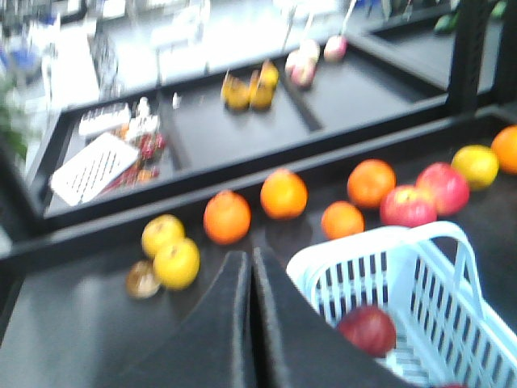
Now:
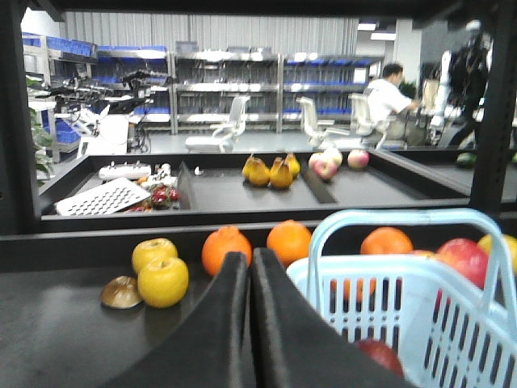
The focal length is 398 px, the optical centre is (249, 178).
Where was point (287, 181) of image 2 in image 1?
[268, 100]
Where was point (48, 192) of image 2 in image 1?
[39, 171]
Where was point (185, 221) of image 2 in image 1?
[179, 184]
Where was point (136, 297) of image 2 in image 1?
[156, 281]
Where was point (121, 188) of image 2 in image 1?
[107, 153]
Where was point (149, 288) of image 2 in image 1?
[166, 276]
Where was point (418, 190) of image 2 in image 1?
[399, 79]
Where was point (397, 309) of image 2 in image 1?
[383, 270]
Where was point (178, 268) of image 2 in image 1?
[188, 252]
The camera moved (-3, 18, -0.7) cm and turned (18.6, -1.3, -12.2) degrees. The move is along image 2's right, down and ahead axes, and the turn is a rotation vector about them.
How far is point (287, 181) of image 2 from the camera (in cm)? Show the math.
In image 1: (268, 100)
Lens distortion: small
Without the rotation = (268, 100) rotated by (-18.6, 1.3, 12.2) degrees = (279, 236)
Shift in y = 236 - 181 = 55 px
Pixels from centre = 236 - 178 = 58 px
Depth = (focal length · move down - pixels from centre · move ahead) / shift = (398 · 18 - 58 · (-0.7)) / 55 = (7164 - (-40.6)) / 55 = 7204.6 / 55 = 131.0 cm
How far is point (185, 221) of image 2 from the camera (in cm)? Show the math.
In image 1: (179, 184)
Lens distortion: small
Without the rotation = (179, 184) rotated by (-18.6, 1.3, 12.2) degrees = (171, 302)
Shift in y = 302 - 221 = 81 px
Pixels from centre = 302 - 178 = 124 px
Depth = (focal length · move down - pixels from centre · move ahead) / shift = (398 · 18 - 124 · (-0.7)) / 81 = (7164 - (-86.8)) / 81 = 7250.8 / 81 = 89.5 cm
